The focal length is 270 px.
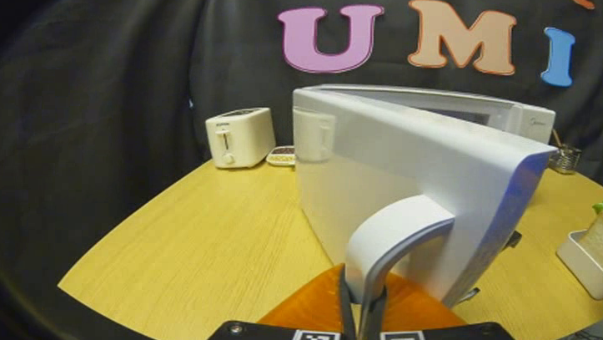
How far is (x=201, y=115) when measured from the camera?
0.839 m

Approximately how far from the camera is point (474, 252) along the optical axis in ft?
0.278

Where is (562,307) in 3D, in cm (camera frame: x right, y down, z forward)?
(27.8, 18.3, 14.8)

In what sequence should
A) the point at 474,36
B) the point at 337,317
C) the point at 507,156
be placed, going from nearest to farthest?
the point at 507,156
the point at 337,317
the point at 474,36

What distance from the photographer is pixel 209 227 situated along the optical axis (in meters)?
0.408

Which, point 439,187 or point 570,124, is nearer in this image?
point 439,187

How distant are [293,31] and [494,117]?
0.623 meters

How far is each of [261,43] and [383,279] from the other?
81.4cm

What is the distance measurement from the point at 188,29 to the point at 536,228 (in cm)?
107.9

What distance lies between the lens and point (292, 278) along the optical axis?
28.8cm

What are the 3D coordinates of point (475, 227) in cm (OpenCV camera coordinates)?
(6.5, 2.5, 8.3)

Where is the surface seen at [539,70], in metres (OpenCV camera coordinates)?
(0.707, -0.369, 0.523)

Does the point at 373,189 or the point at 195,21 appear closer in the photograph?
the point at 373,189

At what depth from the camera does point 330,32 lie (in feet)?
2.214

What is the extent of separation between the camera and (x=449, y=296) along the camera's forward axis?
0.103 meters

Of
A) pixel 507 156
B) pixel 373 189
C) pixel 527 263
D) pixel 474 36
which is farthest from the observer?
pixel 474 36

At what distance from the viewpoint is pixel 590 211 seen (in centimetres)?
29.4

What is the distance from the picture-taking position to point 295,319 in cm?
9.1

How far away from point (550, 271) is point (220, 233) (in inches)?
18.92

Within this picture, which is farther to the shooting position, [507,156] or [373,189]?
[373,189]

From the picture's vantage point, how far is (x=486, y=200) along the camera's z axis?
0.078 meters

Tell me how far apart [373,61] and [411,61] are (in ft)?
0.360

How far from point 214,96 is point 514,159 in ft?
2.843
